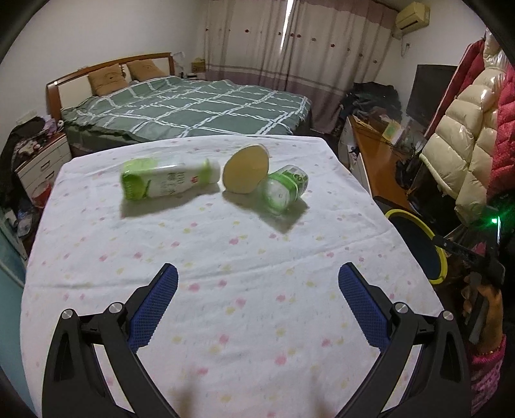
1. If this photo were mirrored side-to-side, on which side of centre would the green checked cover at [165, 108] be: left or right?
right
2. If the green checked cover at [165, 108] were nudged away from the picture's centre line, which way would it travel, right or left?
left
